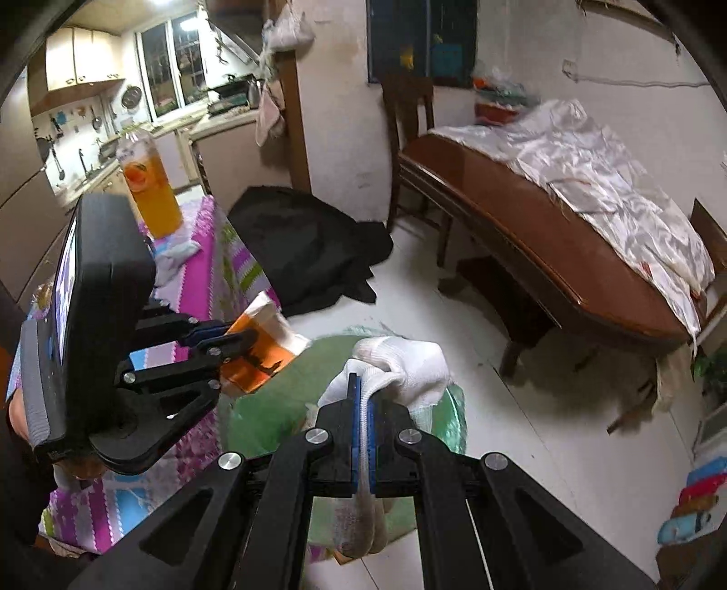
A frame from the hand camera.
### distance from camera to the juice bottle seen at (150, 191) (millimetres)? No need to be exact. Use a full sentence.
The juice bottle seen at (150, 191) is at a depth of 425 mm.

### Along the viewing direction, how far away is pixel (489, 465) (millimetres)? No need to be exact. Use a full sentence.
Relative to the camera, pixel (489, 465) sits at a depth of 66 mm.

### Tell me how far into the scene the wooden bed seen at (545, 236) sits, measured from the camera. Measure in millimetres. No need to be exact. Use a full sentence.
The wooden bed seen at (545, 236) appears at a camera distance of 445 mm.

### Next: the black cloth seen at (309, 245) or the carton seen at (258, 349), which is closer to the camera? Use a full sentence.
Looking at the black cloth seen at (309, 245) and the carton seen at (258, 349), the camera sits closer to the carton.

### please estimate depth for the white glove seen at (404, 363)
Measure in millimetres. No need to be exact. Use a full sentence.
Measured from the camera, the white glove seen at (404, 363) is 140 mm away.

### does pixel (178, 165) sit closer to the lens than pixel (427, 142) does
no

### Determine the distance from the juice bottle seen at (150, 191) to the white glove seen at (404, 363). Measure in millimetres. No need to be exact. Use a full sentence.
Between the juice bottle seen at (150, 191) and the white glove seen at (404, 363), the distance is 618 mm.

